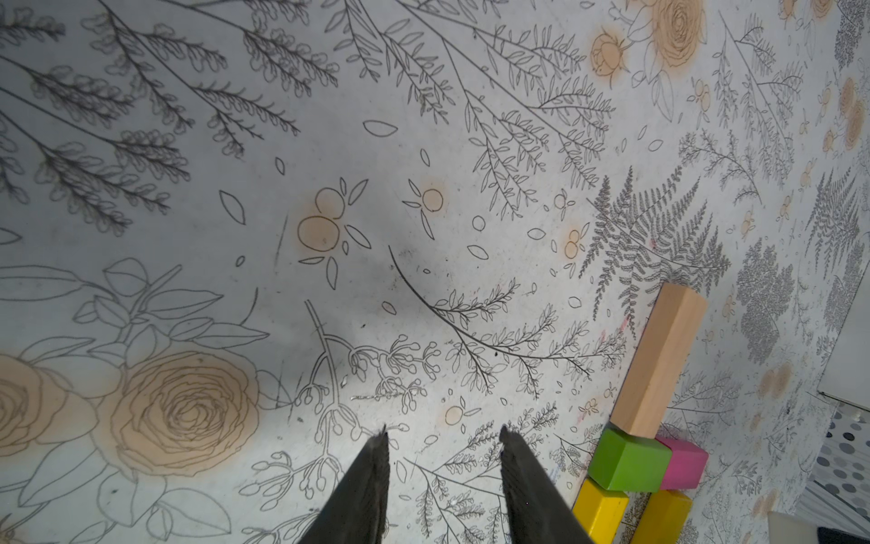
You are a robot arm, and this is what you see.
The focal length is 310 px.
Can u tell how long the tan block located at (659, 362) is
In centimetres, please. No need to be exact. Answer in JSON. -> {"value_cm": 9}
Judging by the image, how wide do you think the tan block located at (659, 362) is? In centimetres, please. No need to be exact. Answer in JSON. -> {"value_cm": 3}
